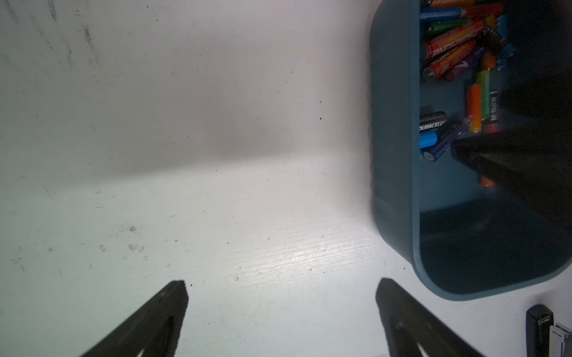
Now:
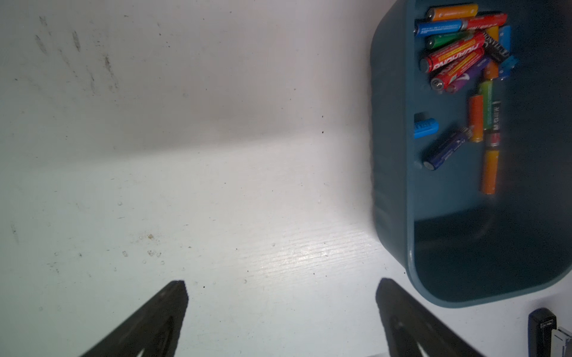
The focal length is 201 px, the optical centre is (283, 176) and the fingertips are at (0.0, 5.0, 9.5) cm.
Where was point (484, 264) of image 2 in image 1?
[486, 256]
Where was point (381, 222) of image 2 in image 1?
[383, 213]
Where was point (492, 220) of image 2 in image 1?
[491, 213]
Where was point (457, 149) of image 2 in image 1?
[458, 140]
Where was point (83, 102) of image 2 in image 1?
[59, 77]
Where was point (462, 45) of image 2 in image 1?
[462, 31]
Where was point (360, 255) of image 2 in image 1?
[359, 250]
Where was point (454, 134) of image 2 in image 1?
[455, 125]
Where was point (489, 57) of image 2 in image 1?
[486, 46]
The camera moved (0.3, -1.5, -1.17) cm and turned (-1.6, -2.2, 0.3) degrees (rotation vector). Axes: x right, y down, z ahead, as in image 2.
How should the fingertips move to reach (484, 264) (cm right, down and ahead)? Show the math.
Same point in image 1: (486, 256)
Lens distortion: small
Corrected for the turn = (486, 256) rotated by (1.6, 2.2, -0.3) degrees = (500, 252)
Disparity in x = 500 − 484 = 16 px
Pixels from centre = 500 − 283 = 217 px
Depth = (focal length × move right − pixels from centre × move ahead) / disparity = (201 × 0.3 − 217 × (-1.17)) / 16 = (60.3 − (-253.89)) / 16 = 314.19 / 16 = 19.6 cm
Right of the camera ≈ 19.7 cm
Down from the camera ≈ 8.1 cm
Offset = (right, down, depth) − fingertips = (19.7, 8.1, 19.6) − (0.0, 5.0, 9.5) = (19.7, 3.1, 10.1) cm
Between the fingers? no
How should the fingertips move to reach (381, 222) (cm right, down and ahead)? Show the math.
Same point in image 1: (383, 213)
Lens distortion: small
Corrected for the turn = (383, 213) rotated by (1.6, 2.2, -0.3) degrees = (392, 207)
Disparity in y = 207 − 222 = -15 px
Pixels from centre = 207 − 176 = 31 px
Depth = (focal length × move down − pixels from centre × move ahead) / disparity = (201 × (-1.5) − 31 × (-1.17)) / (-15) = (-301.5 − (-36.27)) / (-15) = -265.23 / (-15) = 17.7 cm
Right of the camera ≈ 8.6 cm
Down from the camera ≈ 3.8 cm
Offset = (right, down, depth) − fingertips = (8.6, 3.8, 17.7) − (0.0, 5.0, 9.5) = (8.6, -1.2, 8.2) cm
Between the fingers? no
